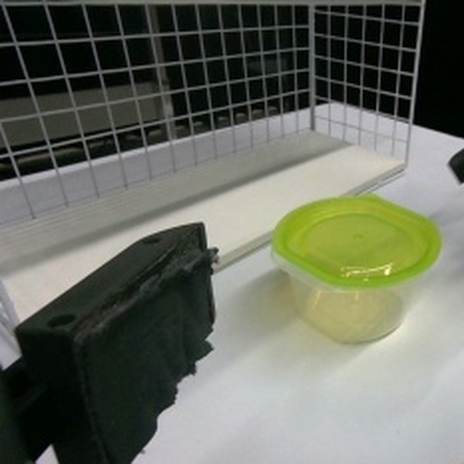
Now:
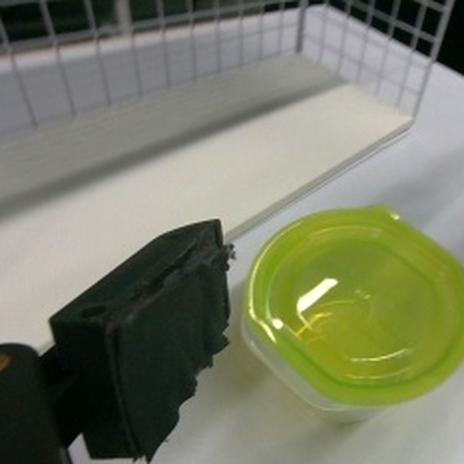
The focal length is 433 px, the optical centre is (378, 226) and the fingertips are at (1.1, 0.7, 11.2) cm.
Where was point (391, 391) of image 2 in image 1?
[379, 280]
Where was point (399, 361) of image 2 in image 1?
[383, 269]
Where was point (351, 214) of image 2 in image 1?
[346, 198]
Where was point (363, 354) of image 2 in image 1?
[359, 269]
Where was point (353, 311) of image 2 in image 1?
[350, 249]
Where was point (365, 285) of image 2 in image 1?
[358, 236]
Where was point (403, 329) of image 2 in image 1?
[386, 254]
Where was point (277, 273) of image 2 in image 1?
[292, 231]
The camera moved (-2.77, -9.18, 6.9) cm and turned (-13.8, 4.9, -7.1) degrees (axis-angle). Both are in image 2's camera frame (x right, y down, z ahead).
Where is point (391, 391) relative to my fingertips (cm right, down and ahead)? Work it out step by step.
Same point in image 1: (379, 280)
Lens distortion: small
With the camera's turn undone = (379, 280) rotated by (13.8, -4.9, 7.1) degrees = (342, 173)
Shift in y = 173 - 391 = -218 px
Pixels from centre = 173 - 226 = -53 px
Depth = (focal length * move down - pixels from centre * move ahead) / shift = (433 * (-9.18) - (-53) * 6.9) / (-218) = (-3974.94 - (-365.7)) / (-218) = -3609.24 / (-218) = 16.6 cm
Right of the camera = (x - centre x) * depth / focal length = (391 - 378) * 16.6 / 433 = 0.5 cm
Down from the camera = (y - centre y) * depth / focal length = (391 - 226) * 16.6 / 433 = 6.3 cm
From the fingertips = (right, down, depth) - fingertips = (0.5, 6.3, 16.6) - (1.1, 0.7, 11.2) = (-0.6, 5.6, 5.4) cm
Is that point where the fingertips would close? no
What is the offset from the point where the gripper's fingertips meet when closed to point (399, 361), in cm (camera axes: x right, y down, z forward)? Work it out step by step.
Same point in image 1: (383, 269)
Lens distortion: small
With the camera's turn undone = (383, 269) rotated by (13.8, -4.9, 7.1) degrees = (347, 162)
Shift in y = 162 - 361 = -199 px
Pixels from centre = 162 - 226 = -64 px
Depth = (focal length * move down - pixels from centre * move ahead) / shift = (433 * (-9.18) - (-64) * 6.9) / (-199) = (-3974.94 - (-441.6)) / (-199) = -3533.34 / (-199) = 17.8 cm
Right of the camera = (x - centre x) * depth / focal length = (399 - 378) * 17.8 / 433 = 0.9 cm
Down from the camera = (y - centre y) * depth / focal length = (361 - 226) * 17.8 / 433 = 5.5 cm
From the fingertips = (right, down, depth) - fingertips = (0.9, 5.5, 17.8) - (1.1, 0.7, 11.2) = (-0.2, 4.8, 6.6) cm
Is that point where the fingertips would close? no
